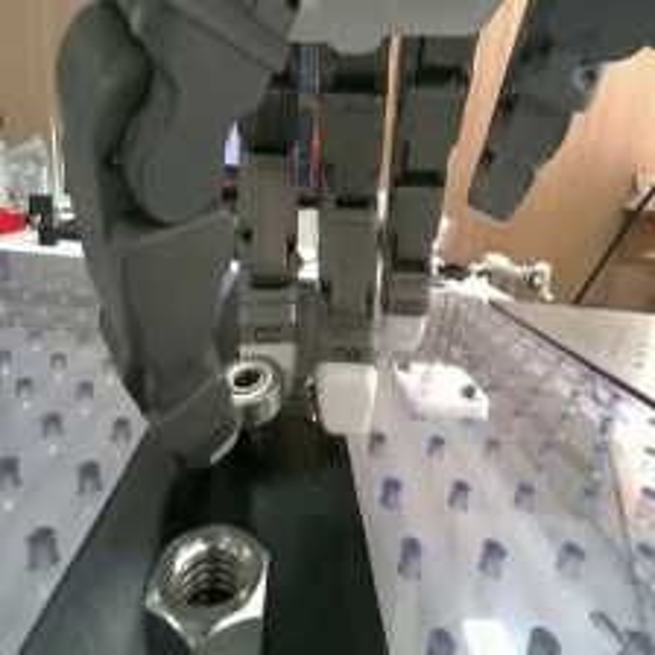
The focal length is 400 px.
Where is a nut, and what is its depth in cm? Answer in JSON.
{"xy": [209, 583], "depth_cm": 7.2}
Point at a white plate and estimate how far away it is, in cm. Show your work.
Pixel: (443, 393)
Edges: (400, 387), (484, 393)
Apparent size = √((484 - 400)² + (393 - 387)²) = 84 px
Real size ≈ 4.0 cm
Depth = focal length · real size / apparent size = 400 · 4.0 / 84 = 19.0 cm
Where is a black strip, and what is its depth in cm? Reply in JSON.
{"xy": [314, 548], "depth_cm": 9.9}
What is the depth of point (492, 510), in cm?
13.1
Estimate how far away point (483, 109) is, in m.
2.579
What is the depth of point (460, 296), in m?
0.409
